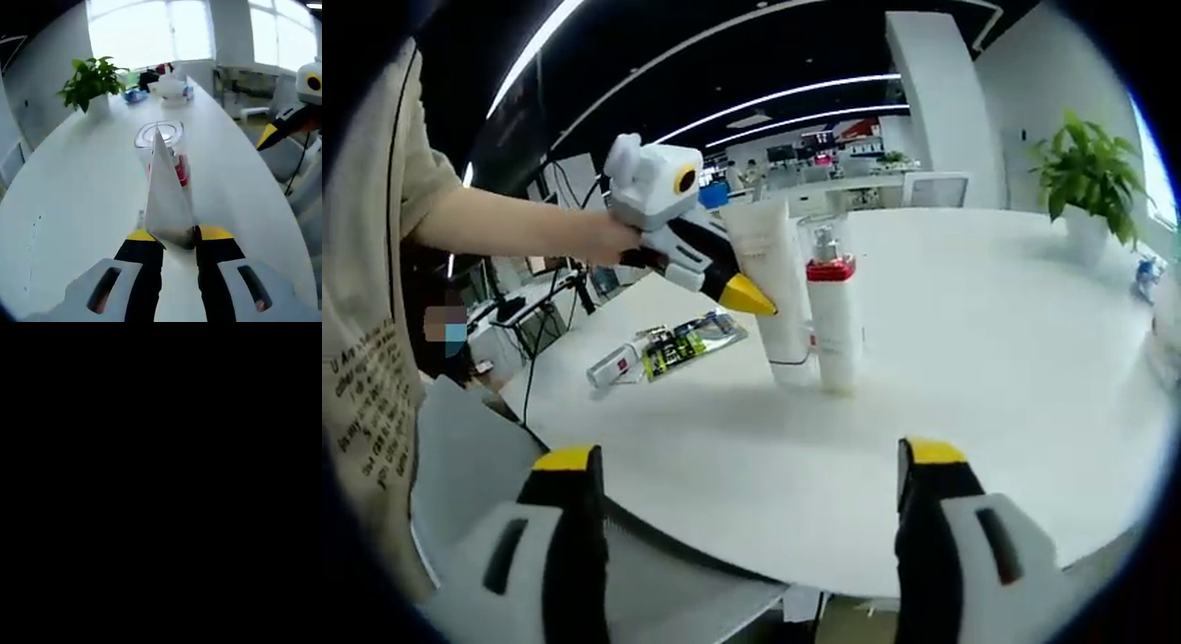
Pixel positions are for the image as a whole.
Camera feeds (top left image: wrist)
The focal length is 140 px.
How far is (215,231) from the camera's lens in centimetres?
9.2

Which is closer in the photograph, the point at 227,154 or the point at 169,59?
the point at 227,154

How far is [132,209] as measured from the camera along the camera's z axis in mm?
262

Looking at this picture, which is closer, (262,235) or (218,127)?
(262,235)

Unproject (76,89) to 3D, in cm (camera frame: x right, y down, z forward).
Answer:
(-44.5, -36.4, 58.4)

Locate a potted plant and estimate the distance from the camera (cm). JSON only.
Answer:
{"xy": [91, 81], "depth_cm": 59.3}

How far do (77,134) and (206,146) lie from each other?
0.640 meters

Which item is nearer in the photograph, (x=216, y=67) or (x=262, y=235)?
(x=262, y=235)

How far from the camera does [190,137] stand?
40.5 cm

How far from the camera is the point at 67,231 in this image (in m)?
0.242

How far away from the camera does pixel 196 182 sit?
280 millimetres

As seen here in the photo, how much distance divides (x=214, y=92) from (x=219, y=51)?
0.651 meters

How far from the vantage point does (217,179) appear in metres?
0.273

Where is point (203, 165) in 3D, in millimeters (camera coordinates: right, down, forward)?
(94, 11, 310)

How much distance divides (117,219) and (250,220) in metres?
0.237

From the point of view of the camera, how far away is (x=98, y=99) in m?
0.637

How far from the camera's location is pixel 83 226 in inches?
9.75

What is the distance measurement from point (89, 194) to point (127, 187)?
101mm
